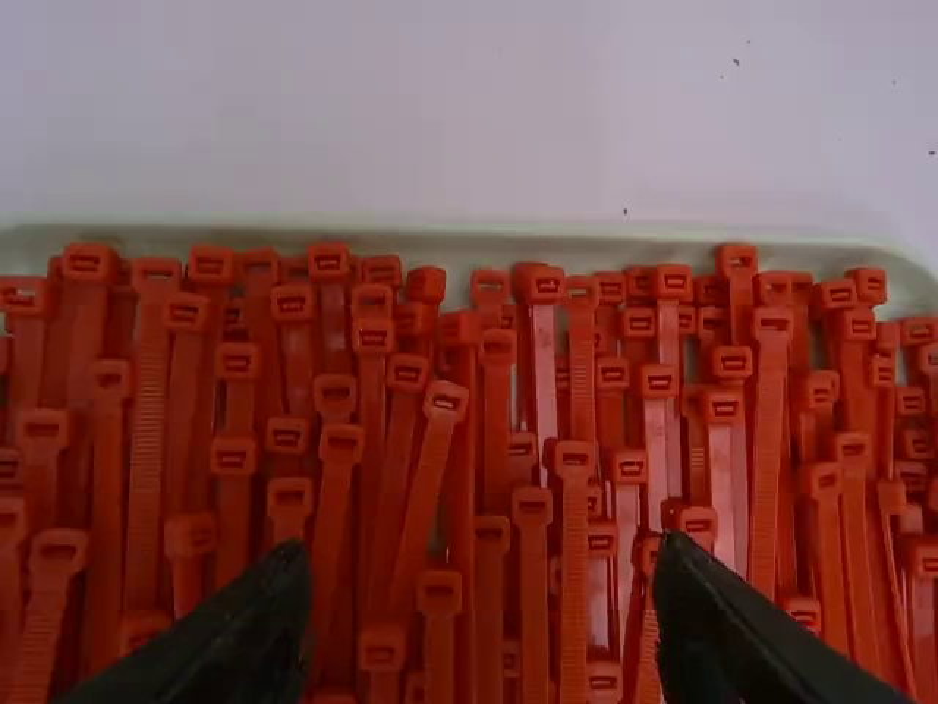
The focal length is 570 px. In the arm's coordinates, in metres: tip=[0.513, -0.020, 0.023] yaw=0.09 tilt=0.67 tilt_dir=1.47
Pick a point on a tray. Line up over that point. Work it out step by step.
Tray: at (440, 239)
Where the gripper would land: (462, 542)
Offset right in the image ≈ -0.006 m
Offset up in the image ≈ 0.071 m
Image right, in the arm's axes = (cos(yaw), sin(yaw)) = (cos(0.09), sin(0.09)) = (0.996, 0.090)
Image up, in the arm's axes = (-sin(yaw), cos(yaw)) = (-0.090, 0.996)
Move = offset right × image right + offset up × image up = -0.006 × (0.996, 0.090) + 0.071 × (-0.090, 0.996) = (-0.012, 0.070) m
New position = tip + move = (0.513, -0.020) + (-0.012, 0.070) = (0.501, 0.050) m
Length of the move = √((-0.012)² + 0.070²) = 0.071 m
Lined up to begin with (within 0.02 m)? 0.071 ≥ 0.02, so no
